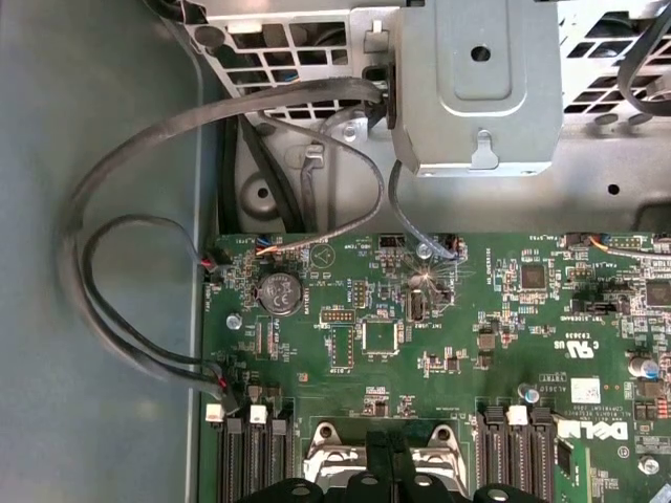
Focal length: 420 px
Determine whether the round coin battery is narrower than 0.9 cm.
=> no
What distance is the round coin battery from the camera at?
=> 20.2 cm
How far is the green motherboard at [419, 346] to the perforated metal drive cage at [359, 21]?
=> 14.1 cm
